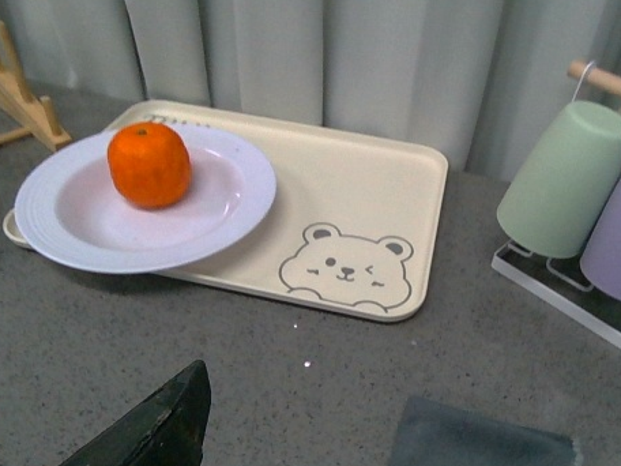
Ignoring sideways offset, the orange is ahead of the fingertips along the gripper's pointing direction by 37.8 centimeters.
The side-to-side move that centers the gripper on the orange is 20.9 centimeters to the left.
